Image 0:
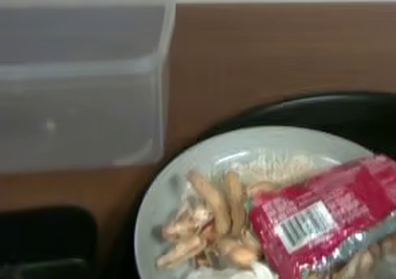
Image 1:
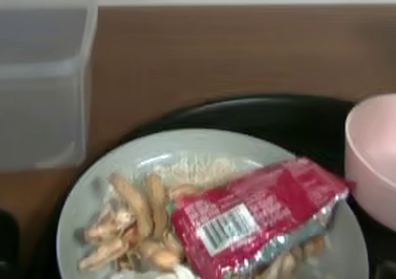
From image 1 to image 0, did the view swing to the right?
no
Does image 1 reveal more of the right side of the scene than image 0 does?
yes
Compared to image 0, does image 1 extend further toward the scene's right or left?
right
